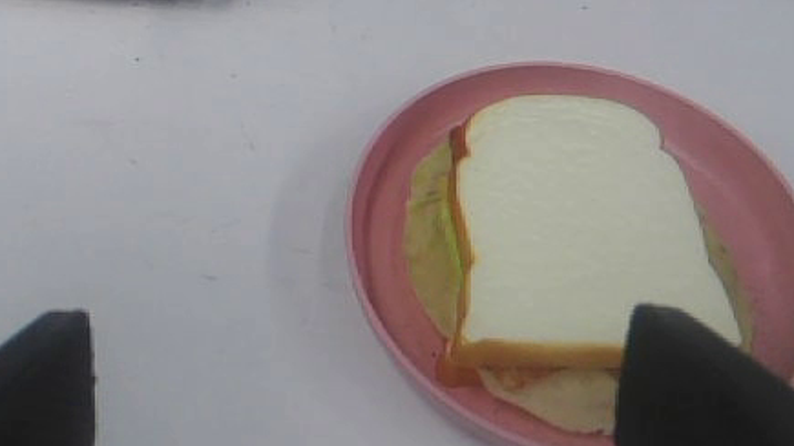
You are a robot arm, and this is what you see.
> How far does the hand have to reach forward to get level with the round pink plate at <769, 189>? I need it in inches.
11.5
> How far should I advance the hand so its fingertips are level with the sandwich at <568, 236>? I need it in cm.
23.4
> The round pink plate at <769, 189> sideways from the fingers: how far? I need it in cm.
right by 20.1
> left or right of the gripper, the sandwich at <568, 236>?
right
